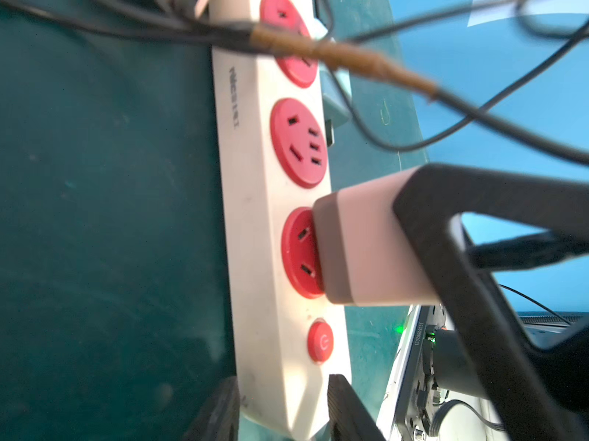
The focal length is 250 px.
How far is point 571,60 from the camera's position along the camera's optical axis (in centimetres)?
31.7

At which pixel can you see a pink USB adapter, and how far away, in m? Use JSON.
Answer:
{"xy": [363, 248], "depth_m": 0.089}

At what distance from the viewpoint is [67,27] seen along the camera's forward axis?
7.7 centimetres

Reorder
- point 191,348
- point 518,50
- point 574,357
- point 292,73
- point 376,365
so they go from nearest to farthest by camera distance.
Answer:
point 574,357 → point 191,348 → point 292,73 → point 376,365 → point 518,50

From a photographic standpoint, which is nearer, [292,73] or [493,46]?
[292,73]

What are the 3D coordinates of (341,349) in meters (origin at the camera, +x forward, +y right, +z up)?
(0.114, 0.022, -0.057)

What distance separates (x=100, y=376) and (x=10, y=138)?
68 mm

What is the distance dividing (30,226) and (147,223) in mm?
30

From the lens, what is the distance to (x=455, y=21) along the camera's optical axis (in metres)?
0.346

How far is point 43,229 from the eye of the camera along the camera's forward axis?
0.218 feet

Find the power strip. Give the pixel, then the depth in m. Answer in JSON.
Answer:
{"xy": [241, 190], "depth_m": 0.107}

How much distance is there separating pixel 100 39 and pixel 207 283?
0.289 feet

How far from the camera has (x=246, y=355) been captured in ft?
0.329

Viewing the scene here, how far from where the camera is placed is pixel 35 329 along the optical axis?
6.2 cm

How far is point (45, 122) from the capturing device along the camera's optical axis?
70 mm

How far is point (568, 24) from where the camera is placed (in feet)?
1.005

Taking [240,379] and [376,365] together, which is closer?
[240,379]

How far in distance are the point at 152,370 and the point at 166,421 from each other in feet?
0.063

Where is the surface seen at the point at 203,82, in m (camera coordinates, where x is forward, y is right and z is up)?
(0.112, -0.041, 0.057)
